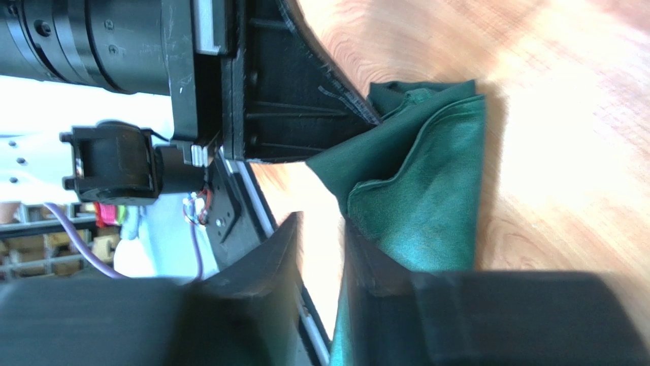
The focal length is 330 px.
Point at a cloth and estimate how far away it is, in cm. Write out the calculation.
Pixel: (400, 174)
Edge pixels: (311, 168), (481, 178)
Size in the image = sqrt((481 - 311)^2 + (178 - 168)^2) = 170 px
Physical size: about 8.4 cm
Depth = focal length * physical size / size in the image = 330 * 8.4 / 170 = 16.3 cm
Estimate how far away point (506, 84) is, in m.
0.15
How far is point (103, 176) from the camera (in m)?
0.33
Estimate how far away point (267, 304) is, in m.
0.07
